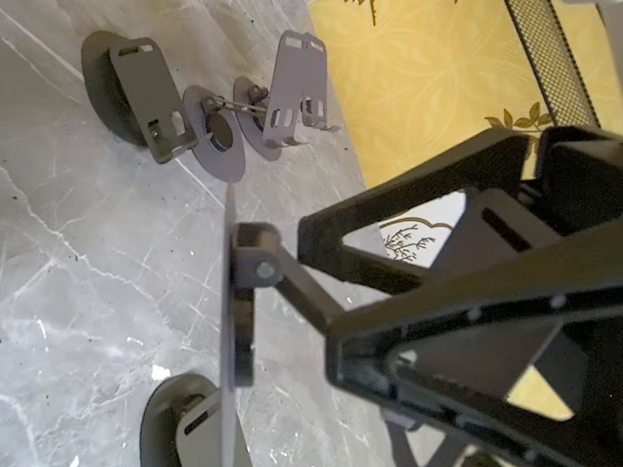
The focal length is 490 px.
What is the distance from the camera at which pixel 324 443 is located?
0.432m

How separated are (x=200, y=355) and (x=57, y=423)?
4.50 inches

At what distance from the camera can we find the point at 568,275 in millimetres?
113

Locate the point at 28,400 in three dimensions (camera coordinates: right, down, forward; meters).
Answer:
(-0.130, 0.072, 0.206)

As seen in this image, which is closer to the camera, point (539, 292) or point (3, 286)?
point (539, 292)

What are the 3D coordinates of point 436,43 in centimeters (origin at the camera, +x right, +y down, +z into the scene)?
(17.2, -25.8, 73.8)

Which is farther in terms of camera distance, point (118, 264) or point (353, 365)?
point (118, 264)

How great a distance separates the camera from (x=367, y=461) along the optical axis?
1.622ft

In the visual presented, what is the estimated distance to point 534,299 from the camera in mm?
120

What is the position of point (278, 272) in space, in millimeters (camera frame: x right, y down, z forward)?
(-10, 10, 134)

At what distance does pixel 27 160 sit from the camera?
0.771 feet

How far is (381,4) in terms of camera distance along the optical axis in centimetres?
75.8

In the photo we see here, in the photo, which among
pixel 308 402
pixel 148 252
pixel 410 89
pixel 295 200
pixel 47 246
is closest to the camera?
pixel 47 246

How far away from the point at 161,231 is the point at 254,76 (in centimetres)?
25.5

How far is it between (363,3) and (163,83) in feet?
1.719

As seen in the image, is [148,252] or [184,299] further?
[184,299]

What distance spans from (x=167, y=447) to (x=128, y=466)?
2.8 centimetres

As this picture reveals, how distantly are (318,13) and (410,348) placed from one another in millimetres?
753

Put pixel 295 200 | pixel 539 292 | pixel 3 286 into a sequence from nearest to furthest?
pixel 539 292 < pixel 3 286 < pixel 295 200

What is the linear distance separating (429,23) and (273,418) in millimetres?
586

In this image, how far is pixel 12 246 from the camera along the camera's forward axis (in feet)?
0.710

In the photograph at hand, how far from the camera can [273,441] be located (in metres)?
0.369

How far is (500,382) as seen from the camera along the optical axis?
13.7 cm
